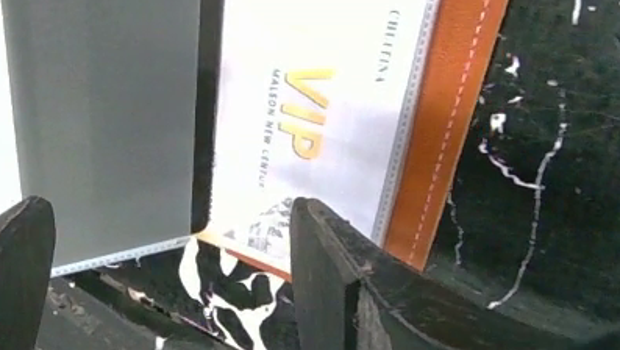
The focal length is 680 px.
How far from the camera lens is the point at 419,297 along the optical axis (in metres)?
0.090

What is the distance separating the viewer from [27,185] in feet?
0.528

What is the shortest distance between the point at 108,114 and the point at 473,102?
0.288 feet

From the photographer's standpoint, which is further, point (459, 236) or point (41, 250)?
point (459, 236)

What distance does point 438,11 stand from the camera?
15.6 centimetres

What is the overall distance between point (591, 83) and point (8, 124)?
0.425 feet

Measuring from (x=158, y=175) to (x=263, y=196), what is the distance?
2.9 cm

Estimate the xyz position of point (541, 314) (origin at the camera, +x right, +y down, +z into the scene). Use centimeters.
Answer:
(5.5, 3.4, 17.7)

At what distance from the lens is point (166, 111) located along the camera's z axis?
6.86 inches

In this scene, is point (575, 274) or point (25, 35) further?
point (575, 274)

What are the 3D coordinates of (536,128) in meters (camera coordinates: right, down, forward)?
(0.050, -0.011, 0.161)

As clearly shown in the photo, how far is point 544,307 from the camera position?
0.176 metres

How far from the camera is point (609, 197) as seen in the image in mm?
160

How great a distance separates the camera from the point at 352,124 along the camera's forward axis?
0.564ft

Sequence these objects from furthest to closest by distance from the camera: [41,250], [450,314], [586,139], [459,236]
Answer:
[459,236]
[586,139]
[41,250]
[450,314]

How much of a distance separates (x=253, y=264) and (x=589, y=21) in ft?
0.357

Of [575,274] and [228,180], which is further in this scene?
[228,180]

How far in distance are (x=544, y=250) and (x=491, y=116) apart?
0.113ft

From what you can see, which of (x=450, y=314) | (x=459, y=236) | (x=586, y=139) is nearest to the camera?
(x=450, y=314)

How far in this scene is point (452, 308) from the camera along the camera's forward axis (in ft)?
0.284

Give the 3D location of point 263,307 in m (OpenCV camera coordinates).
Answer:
(-0.016, 0.042, 0.221)

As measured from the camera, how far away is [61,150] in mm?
162
